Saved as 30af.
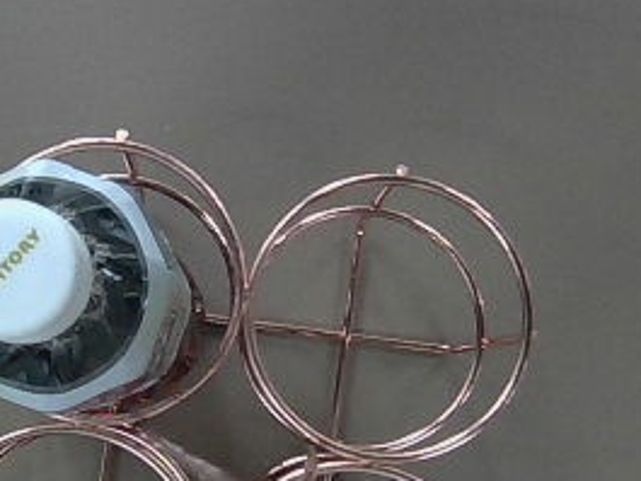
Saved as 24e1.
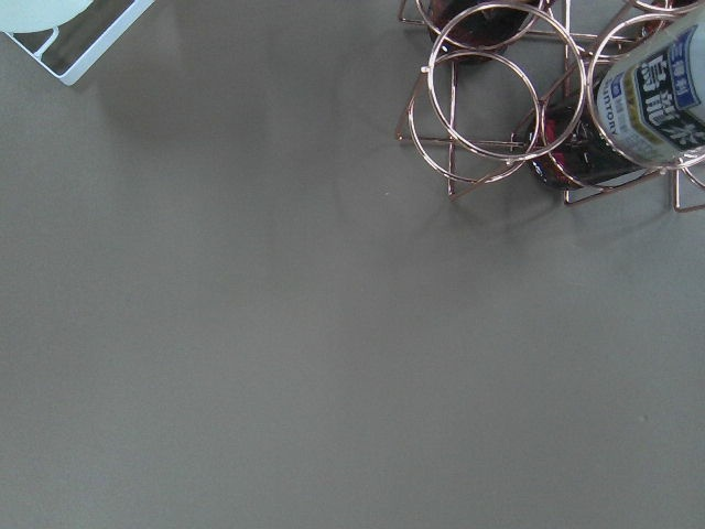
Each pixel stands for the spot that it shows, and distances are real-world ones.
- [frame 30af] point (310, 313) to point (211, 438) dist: 0.064m.
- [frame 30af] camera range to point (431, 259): 0.460m.
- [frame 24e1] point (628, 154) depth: 0.275m.
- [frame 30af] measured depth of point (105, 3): 0.462m.
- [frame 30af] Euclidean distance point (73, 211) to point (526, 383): 0.240m.
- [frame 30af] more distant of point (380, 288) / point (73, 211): Point (380, 288).
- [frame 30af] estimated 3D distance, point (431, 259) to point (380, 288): 0.024m.
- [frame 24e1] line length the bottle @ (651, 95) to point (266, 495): 0.340m.
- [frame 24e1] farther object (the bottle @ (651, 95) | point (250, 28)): Point (250, 28).
